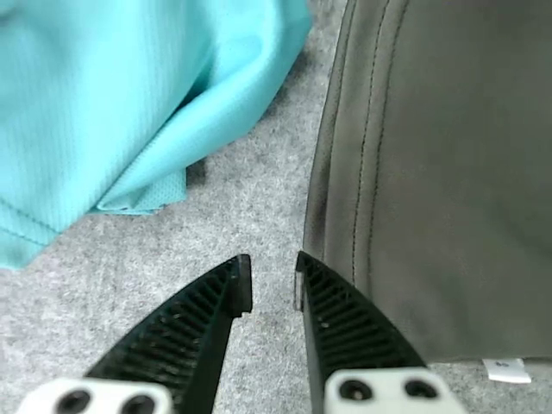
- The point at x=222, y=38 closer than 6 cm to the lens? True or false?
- false
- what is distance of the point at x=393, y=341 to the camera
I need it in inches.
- 3 in
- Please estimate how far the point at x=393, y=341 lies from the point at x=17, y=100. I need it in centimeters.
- 11 cm
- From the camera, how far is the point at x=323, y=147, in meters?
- 0.16 m
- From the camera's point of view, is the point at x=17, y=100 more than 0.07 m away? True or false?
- true
